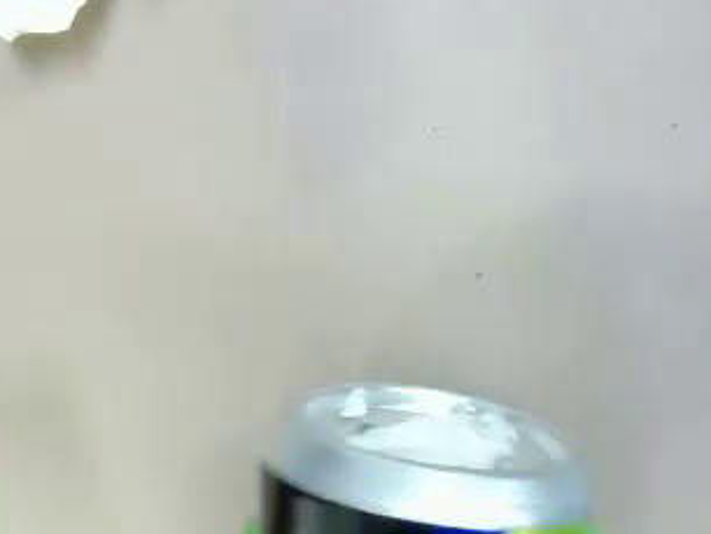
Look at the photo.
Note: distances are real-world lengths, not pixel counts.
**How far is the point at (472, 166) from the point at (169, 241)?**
0.056 m

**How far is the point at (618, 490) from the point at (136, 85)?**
0.117 m

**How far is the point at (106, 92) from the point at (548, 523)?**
0.109 m

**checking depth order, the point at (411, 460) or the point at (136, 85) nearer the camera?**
the point at (411, 460)

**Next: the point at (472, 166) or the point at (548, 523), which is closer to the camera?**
the point at (548, 523)

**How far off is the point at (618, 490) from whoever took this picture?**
0.146 m

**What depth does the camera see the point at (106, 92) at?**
0.154 m

